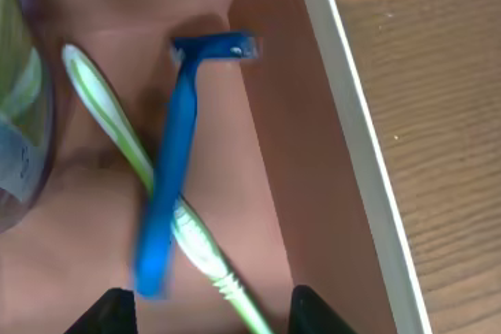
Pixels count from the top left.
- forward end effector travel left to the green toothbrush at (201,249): 0.083 meters.
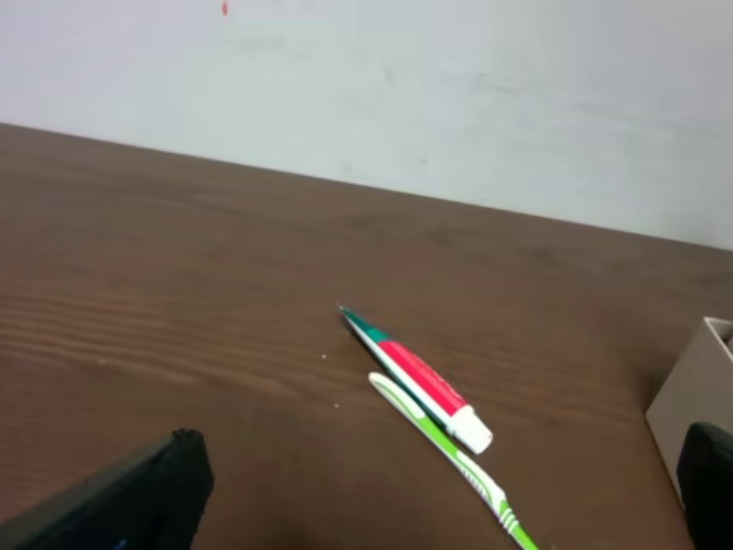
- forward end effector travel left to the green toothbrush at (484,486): 0.126 meters.
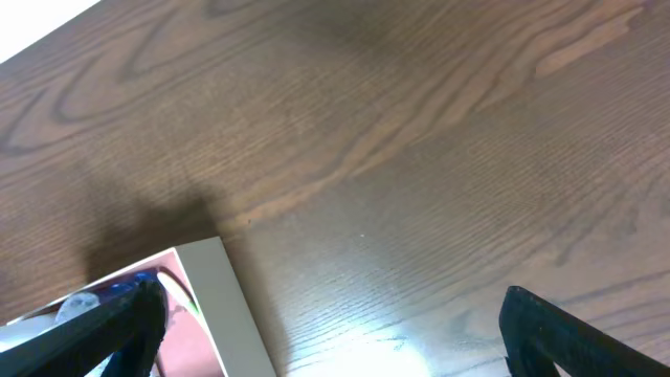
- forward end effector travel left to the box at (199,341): 0.207 meters.
